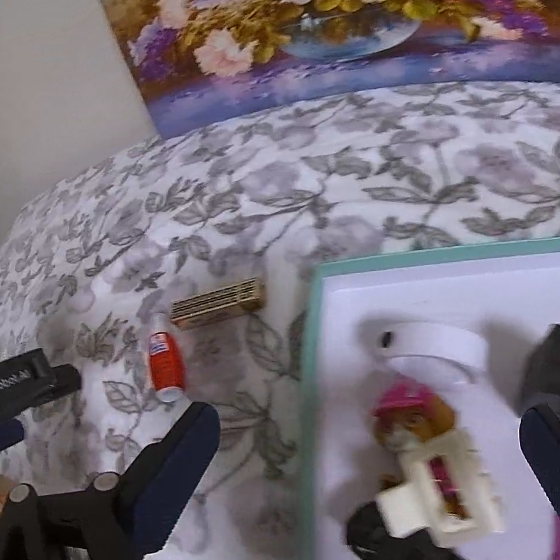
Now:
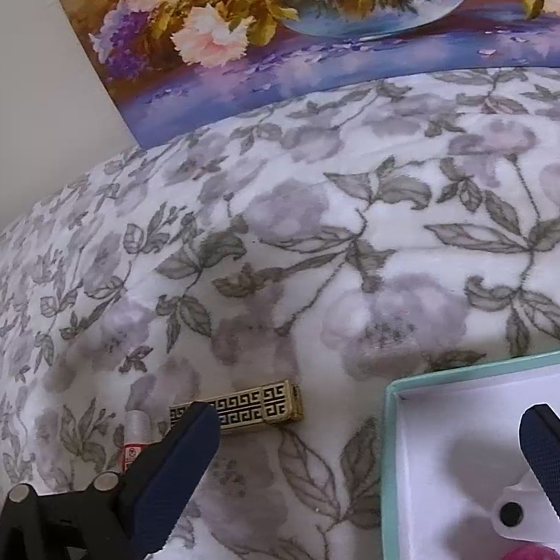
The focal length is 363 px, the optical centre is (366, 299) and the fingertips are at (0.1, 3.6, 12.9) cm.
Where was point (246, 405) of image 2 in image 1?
[227, 295]
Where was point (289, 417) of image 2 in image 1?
[255, 301]
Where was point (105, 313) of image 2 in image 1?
[127, 252]
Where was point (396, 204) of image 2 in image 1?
[346, 175]
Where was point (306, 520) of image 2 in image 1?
[258, 376]
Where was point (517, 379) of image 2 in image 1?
[412, 278]
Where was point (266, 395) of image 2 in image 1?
[242, 287]
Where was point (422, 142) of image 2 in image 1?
[372, 135]
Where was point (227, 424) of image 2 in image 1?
[212, 308]
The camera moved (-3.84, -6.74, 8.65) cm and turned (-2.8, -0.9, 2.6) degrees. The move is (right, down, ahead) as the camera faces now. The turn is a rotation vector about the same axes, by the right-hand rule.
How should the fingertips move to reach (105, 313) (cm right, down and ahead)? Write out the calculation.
Same point in image 1: (127, 252)
Lens distortion: too large to triangulate
Estimated depth ≈ 23.4 cm
Right of the camera ≈ -20.8 cm
Down from the camera ≈ 1.2 cm
From the fingertips = (right, down, depth) − fingertips = (-20.8, 1.2, 23.4) − (0.1, 3.6, 12.9) = (-20.9, -2.4, 10.5) cm
Between the fingers? no
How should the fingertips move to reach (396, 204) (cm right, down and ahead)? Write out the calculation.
Same point in image 1: (346, 175)
Lens distortion: small
With the camera's turn undone = (346, 175) rotated by (2.8, 0.9, -2.6) degrees = (345, 156)
Disparity in x = 345 − 396 = -51 px
Pixels from centre = 345 − 366 = -21 px
Depth = (focal length × move right − pixels from centre × move ahead) ÷ disparity = (363 × (-3.84) − (-21) × 8.65) ÷ (-51) = (-1393.92 − (-181.65)) ÷ (-51) = -1212.27 ÷ (-51) = 23.8 cm
Right of the camera = (x − centre x) × depth ÷ focal length = (396 − 366) × 23.8 ÷ 363 = 2.0 cm
Down from the camera = (y − centre y) × depth ÷ focal length = (204 − 299) × 23.8 ÷ 363 = -6.2 cm
From the fingertips = (right, down, depth) − fingertips = (2.0, -6.2, 23.8) − (0.1, 3.6, 12.9) = (1.9, -9.8, 10.9) cm
Between the fingers? no
